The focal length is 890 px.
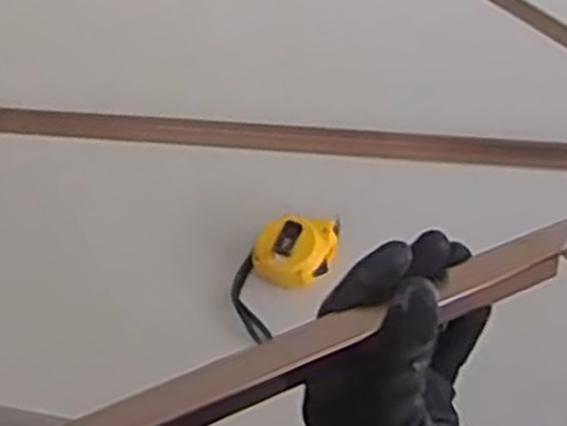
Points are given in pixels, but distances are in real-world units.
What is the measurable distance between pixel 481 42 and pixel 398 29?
0.09 metres

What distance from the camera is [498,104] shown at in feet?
2.76

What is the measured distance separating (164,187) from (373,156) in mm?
212

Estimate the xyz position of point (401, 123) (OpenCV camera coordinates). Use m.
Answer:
(0.118, -0.089, 0.869)

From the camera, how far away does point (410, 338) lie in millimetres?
405

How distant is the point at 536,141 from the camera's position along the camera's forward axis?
826 mm

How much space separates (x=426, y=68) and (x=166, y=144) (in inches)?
10.83

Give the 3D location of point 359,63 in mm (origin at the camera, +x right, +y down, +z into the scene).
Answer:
(78, -153, 895)

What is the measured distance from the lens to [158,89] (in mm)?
949

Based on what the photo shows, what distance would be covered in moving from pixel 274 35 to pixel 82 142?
0.734ft

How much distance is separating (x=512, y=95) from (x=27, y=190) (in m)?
0.49

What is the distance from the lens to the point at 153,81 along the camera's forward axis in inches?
37.54

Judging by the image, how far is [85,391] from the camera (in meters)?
0.81

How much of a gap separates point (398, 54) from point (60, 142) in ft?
1.16

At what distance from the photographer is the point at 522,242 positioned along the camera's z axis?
45.3 cm

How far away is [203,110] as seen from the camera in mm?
929

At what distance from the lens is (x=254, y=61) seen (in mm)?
931

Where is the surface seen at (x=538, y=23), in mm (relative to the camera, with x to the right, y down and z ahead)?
(263, -195, 883)
